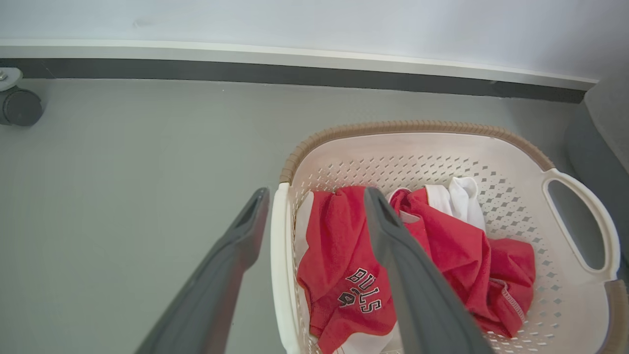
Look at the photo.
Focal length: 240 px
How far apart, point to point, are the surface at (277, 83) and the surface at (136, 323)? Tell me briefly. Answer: distance from the surface at (277, 83) to the surface at (136, 323) is roughly 400 mm
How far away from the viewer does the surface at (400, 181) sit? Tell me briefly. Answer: Along the camera's viewing axis, the surface at (400, 181) is 308 mm out.
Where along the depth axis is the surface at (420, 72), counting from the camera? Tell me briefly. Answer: In this image, the depth of the surface at (420, 72) is roughly 427 mm.
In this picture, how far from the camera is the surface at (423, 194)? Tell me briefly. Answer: Measured from the camera, the surface at (423, 194) is 293 mm away.
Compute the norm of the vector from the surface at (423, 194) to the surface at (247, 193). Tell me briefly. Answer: Taking depth into account, the surface at (423, 194) and the surface at (247, 193) are 233 mm apart.
